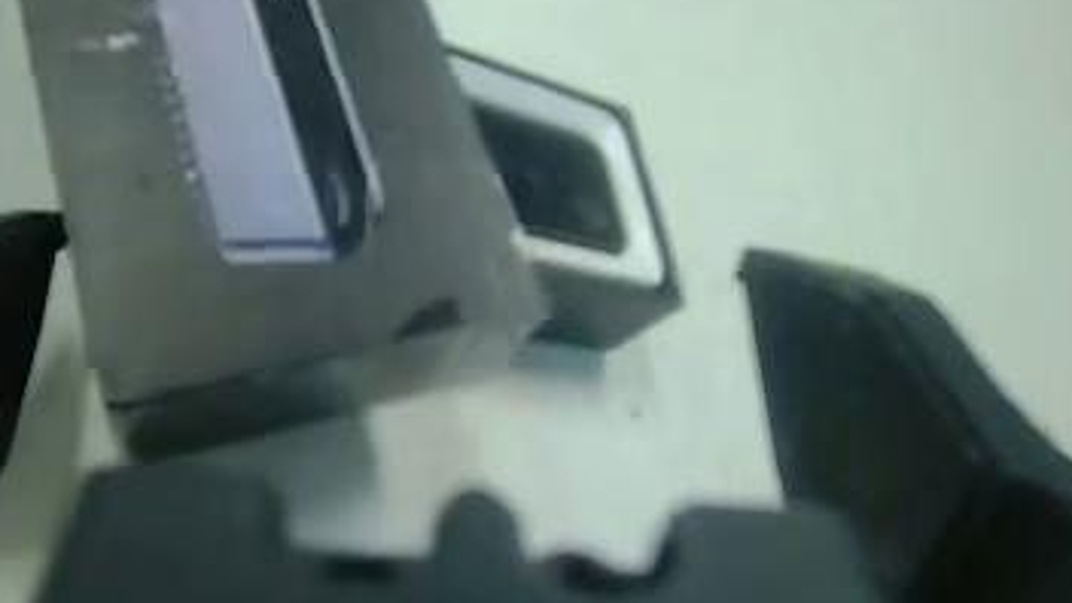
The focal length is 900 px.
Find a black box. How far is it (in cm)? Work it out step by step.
Pixel: (564, 150)
Edges: (538, 78), (621, 342)
Size in pixels = sqrt((621 - 538)^2 + (342 - 78)^2) = 277 px
Actual size ≈ 5.4 cm
Depth = focal length * actual size / size in pixels = 900 * 5.4 / 277 = 17.5 cm
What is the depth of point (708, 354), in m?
0.202
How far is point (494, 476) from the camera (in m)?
0.155
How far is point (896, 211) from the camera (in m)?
0.286
